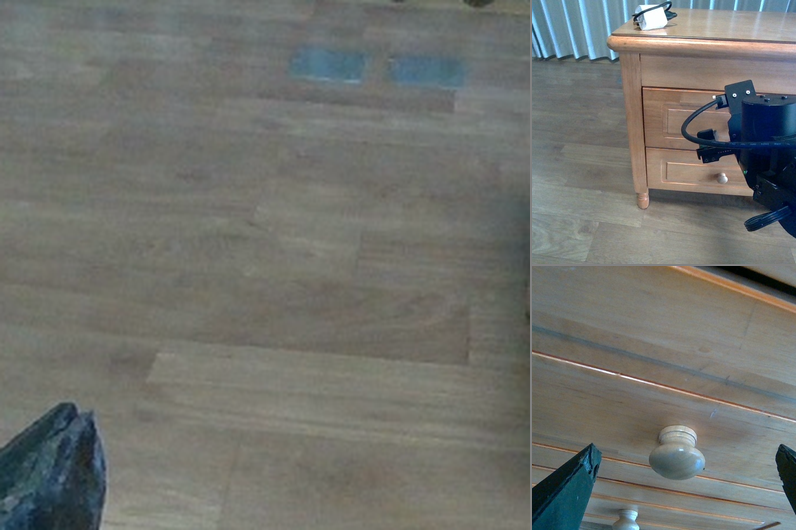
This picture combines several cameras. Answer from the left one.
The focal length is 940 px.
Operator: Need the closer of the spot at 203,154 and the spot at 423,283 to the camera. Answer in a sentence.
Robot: Of the two, the spot at 203,154 and the spot at 423,283, the one nearest the camera is the spot at 423,283.
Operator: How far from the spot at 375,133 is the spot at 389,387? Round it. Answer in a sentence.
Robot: Between the spot at 389,387 and the spot at 375,133, the distance is 0.6 m.
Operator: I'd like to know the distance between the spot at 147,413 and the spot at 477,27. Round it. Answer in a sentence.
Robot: A straight line from the spot at 147,413 to the spot at 477,27 would be 1.1 m long.
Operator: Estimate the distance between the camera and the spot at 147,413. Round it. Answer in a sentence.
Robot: The spot at 147,413 sits 0.9 m from the camera.
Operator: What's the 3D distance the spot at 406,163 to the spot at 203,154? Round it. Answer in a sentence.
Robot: The 3D distance between the spot at 406,163 and the spot at 203,154 comes to 0.3 m.
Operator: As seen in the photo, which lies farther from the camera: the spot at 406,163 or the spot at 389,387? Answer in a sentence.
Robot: Looking at the spot at 406,163 and the spot at 389,387, the one further back is the spot at 406,163.
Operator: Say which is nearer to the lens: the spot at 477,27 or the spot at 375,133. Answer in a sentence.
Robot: Out of the spot at 477,27 and the spot at 375,133, closest to the camera is the spot at 375,133.
